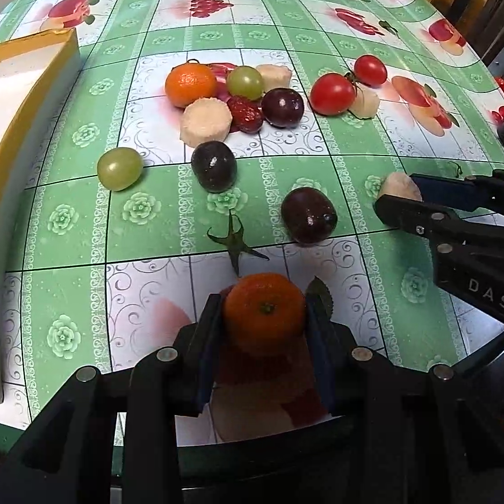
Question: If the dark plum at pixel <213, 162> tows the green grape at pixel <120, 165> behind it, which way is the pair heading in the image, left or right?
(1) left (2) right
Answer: (2) right

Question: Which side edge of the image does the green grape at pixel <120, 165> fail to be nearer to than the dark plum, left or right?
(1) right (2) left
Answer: (1) right

